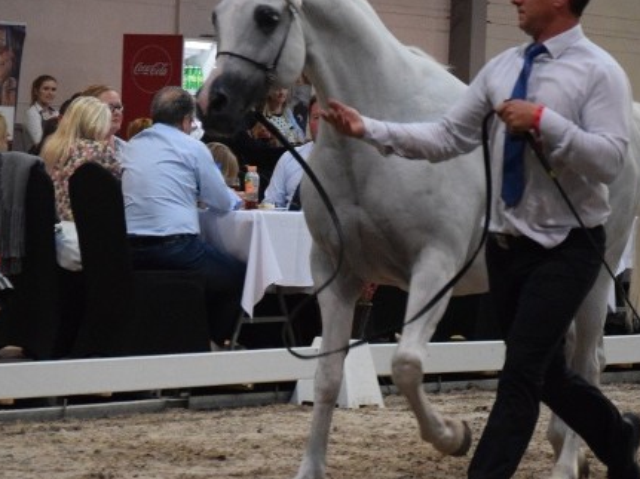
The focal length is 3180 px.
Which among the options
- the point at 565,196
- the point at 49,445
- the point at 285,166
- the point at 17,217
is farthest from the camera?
the point at 285,166

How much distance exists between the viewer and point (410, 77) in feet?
35.1

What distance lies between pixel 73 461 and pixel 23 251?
3261 millimetres

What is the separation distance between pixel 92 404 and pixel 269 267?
1.48 meters

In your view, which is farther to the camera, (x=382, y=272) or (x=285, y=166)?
(x=285, y=166)

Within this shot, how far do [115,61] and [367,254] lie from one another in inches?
832

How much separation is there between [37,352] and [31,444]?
7.69 feet

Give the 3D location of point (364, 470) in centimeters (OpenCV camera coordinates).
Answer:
(17, 86, 1181)

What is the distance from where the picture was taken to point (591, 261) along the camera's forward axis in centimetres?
898

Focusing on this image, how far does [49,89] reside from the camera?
2711 cm

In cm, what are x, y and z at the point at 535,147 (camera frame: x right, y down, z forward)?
(59, -25, 878)

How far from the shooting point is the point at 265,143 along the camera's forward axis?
24386 millimetres

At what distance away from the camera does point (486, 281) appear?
11.8 metres

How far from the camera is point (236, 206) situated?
17.2m

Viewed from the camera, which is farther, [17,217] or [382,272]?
[17,217]

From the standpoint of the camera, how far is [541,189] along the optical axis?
8.89 metres

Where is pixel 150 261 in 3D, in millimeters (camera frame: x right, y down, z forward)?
(-832, 109, 15611)

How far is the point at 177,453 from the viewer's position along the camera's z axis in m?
12.4

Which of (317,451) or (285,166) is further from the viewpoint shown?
(285,166)

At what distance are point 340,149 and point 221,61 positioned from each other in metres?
0.58

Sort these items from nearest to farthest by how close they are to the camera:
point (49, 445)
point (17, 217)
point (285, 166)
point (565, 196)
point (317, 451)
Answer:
point (565, 196) → point (317, 451) → point (49, 445) → point (17, 217) → point (285, 166)

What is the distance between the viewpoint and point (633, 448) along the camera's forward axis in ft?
32.1

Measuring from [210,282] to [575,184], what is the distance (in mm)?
7333
